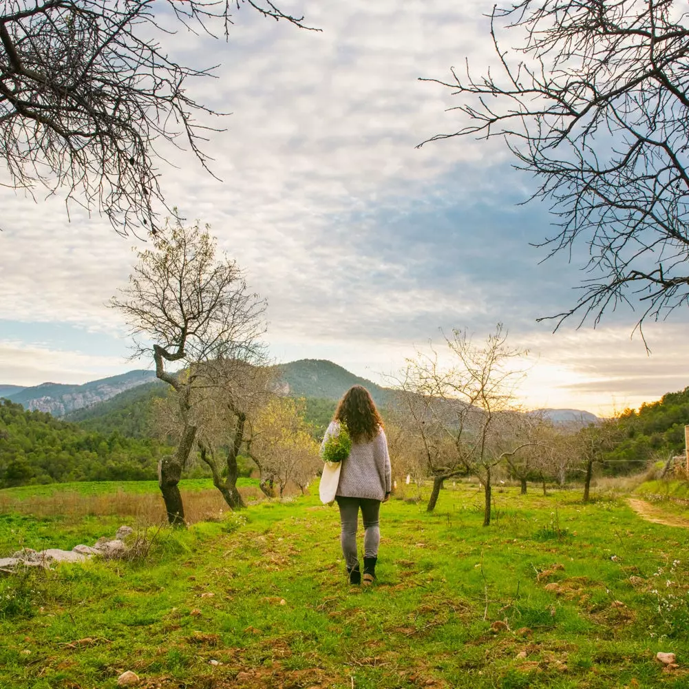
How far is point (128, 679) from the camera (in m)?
3.58
